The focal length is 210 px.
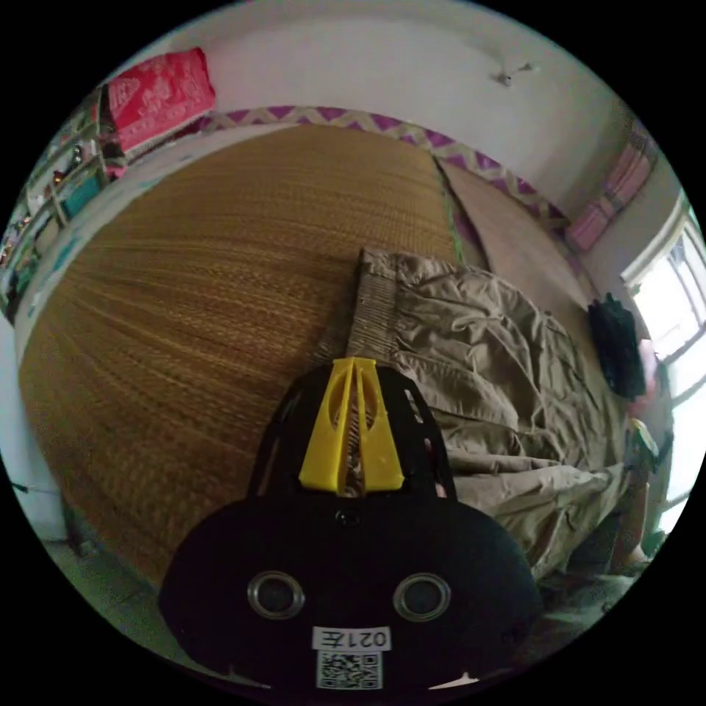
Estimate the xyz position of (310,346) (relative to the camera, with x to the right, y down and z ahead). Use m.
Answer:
(-0.048, -0.011, 0.207)

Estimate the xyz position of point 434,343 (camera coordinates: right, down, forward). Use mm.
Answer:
(90, -17, 230)

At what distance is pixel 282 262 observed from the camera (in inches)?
9.61

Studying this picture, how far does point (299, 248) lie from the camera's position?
10.27 inches

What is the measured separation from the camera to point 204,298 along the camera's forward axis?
200 millimetres

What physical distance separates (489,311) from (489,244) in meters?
0.35

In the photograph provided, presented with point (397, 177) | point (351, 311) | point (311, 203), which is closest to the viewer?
point (351, 311)

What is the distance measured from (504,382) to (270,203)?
0.49 m

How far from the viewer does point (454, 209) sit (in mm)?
487

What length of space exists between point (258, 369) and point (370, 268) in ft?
0.56

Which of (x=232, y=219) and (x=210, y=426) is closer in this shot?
(x=210, y=426)

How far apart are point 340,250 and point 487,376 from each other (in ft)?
0.88

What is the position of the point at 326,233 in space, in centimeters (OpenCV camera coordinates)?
(-4.9, -19.4, 28.6)

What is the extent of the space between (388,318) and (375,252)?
4.05 inches

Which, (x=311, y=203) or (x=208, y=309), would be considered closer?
(x=208, y=309)

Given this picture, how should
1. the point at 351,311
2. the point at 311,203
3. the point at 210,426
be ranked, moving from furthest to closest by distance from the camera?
1. the point at 311,203
2. the point at 351,311
3. the point at 210,426

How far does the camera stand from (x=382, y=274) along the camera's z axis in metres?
0.23

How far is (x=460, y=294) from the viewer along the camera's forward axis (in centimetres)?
25.3

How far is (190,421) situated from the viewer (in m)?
0.15

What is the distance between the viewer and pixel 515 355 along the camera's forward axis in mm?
257

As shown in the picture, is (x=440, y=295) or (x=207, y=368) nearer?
(x=207, y=368)

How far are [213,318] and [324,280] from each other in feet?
0.46

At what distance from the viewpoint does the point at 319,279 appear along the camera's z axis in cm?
24.5
